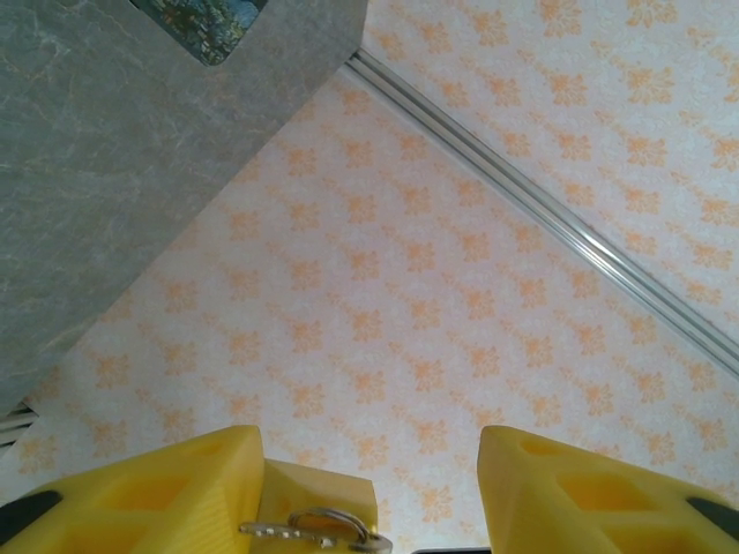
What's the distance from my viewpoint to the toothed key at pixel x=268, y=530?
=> Roughly 85 mm from the viewpoint.
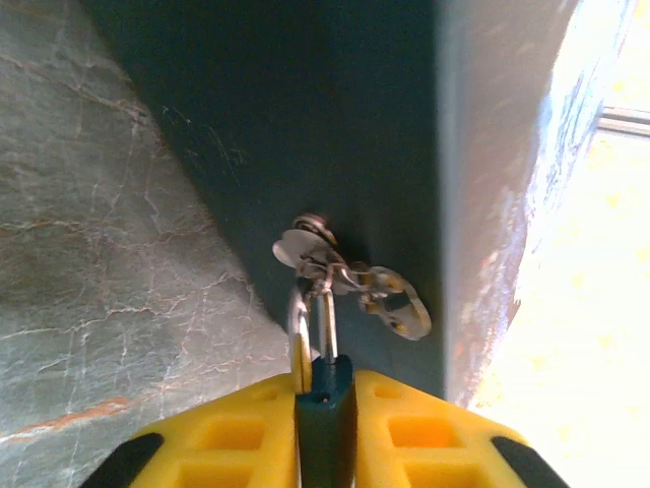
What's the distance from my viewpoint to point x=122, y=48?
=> Roughly 81 mm from the viewpoint.
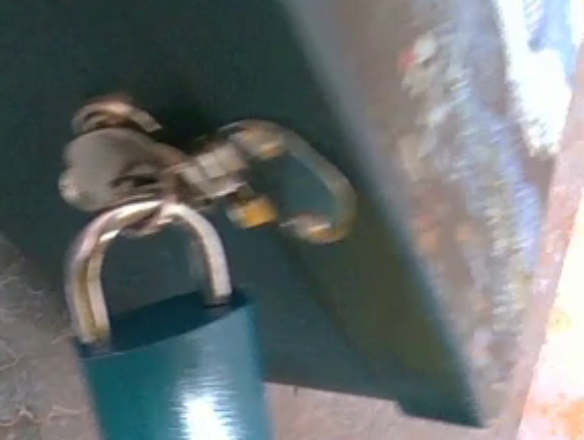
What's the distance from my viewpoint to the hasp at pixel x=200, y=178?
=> Roughly 95 mm from the viewpoint.
